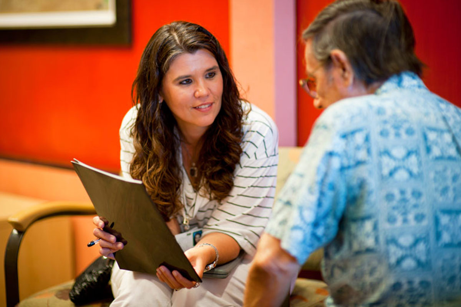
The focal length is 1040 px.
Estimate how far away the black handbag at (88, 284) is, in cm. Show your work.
Edges: (99, 256), (99, 301)
Actual span ≈ 11.2 cm
Apparent span = 301 - 256 = 45 px
Distance from the camera = focal length · actual span / apparent span = 1040 · 11.2 / 45 = 258.8 cm
